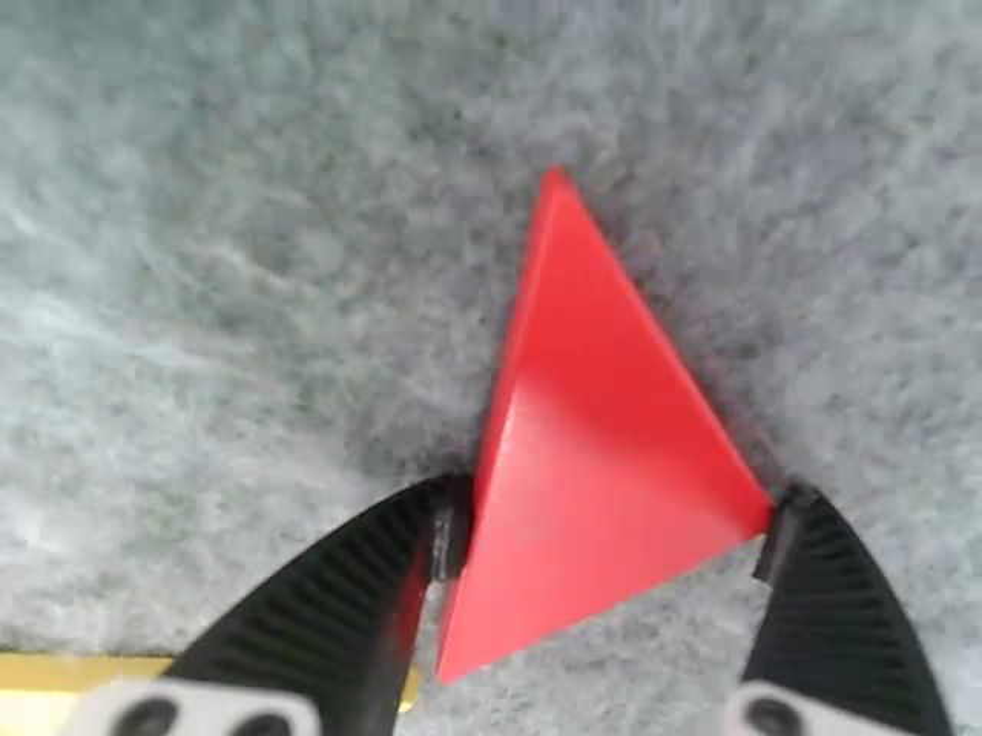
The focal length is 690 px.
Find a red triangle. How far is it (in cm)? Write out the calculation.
Position in the image: (616, 483)
Edges: (488, 423), (755, 480)
Size in the image = sqrt((755 - 488)**2 + (480 - 423)**2) = 273 px
Real size ~ 4.3 cm
Distance = focal length * real size / size in the image = 690 * 4.3 / 273 = 10.9 cm
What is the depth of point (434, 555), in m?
0.110
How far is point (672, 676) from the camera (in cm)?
14.1
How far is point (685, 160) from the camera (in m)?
0.087
